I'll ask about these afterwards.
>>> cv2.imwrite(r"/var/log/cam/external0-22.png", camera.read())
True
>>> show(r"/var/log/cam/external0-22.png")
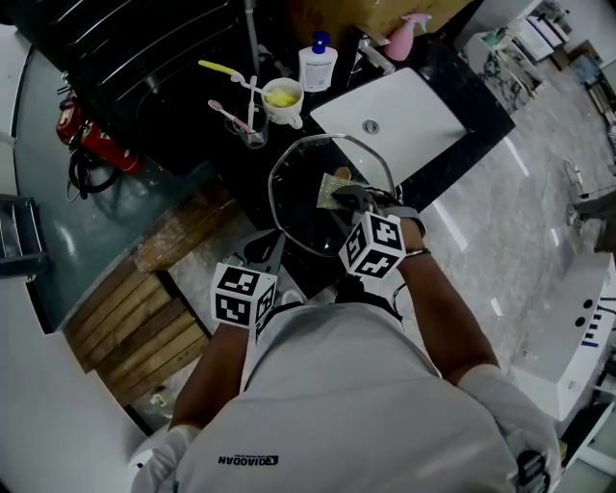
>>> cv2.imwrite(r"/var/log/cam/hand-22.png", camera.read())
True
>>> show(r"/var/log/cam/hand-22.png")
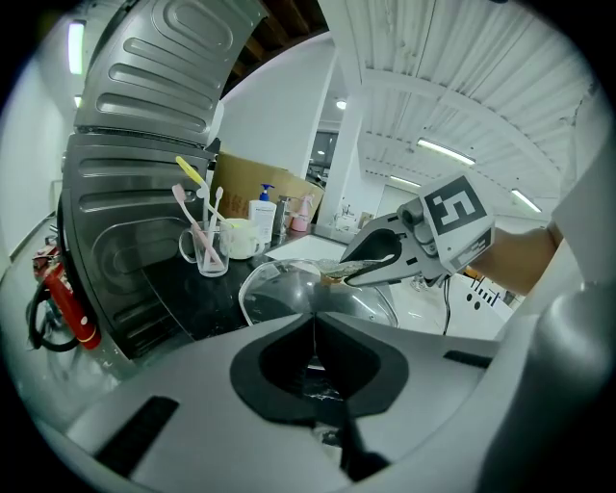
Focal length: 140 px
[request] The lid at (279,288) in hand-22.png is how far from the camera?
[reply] approx. 28.4 centimeters
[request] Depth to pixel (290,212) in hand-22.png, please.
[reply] approx. 61.6 centimeters
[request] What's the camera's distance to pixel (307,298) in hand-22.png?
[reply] approx. 27.2 centimeters
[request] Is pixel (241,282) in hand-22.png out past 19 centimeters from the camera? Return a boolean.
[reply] true
